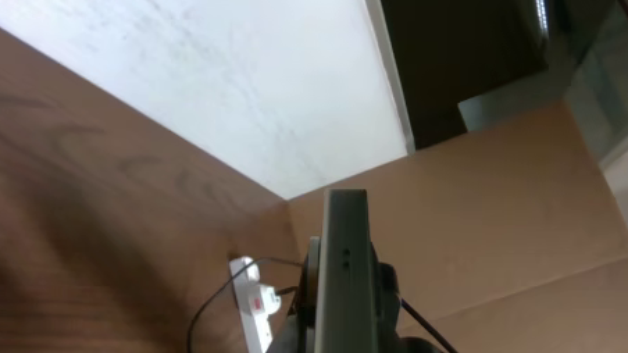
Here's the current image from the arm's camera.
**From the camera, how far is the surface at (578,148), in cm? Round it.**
The depth is 102 cm.

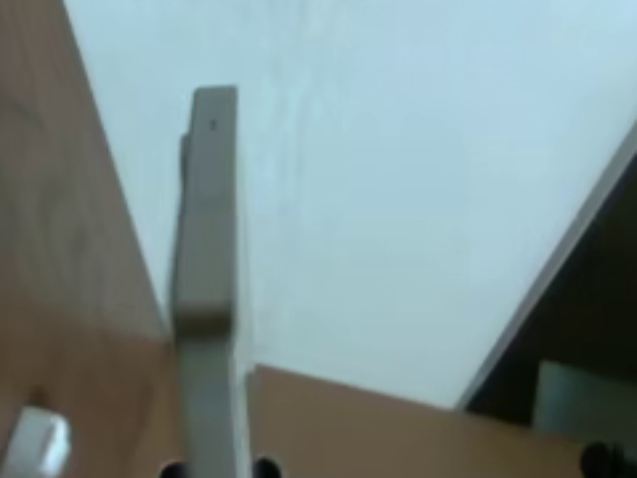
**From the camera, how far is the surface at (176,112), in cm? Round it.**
The depth is 62 cm.

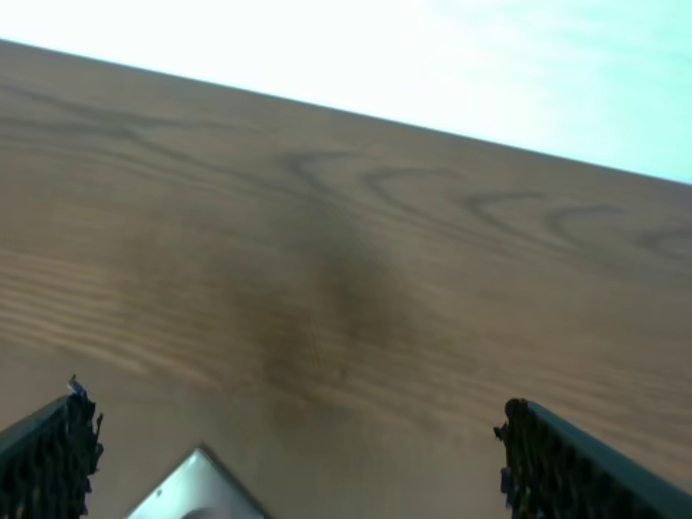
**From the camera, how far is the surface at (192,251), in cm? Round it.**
The depth is 43 cm.

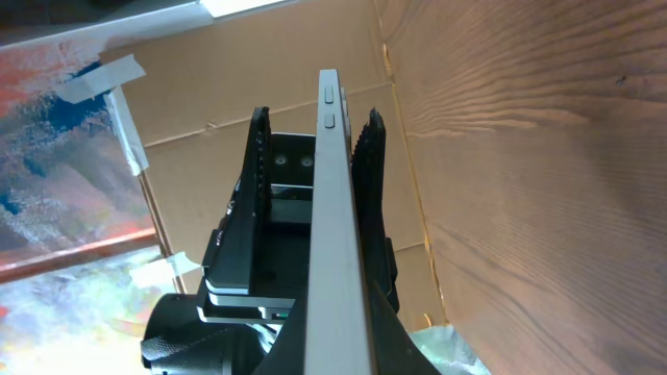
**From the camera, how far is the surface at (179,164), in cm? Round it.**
The depth is 73 cm.

